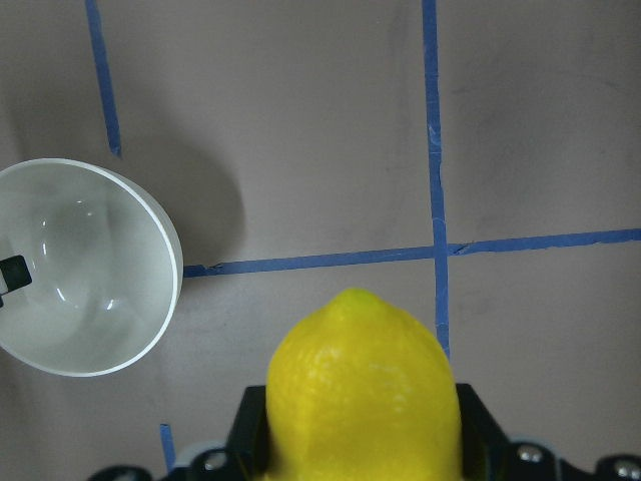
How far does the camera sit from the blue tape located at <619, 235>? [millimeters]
360 mm

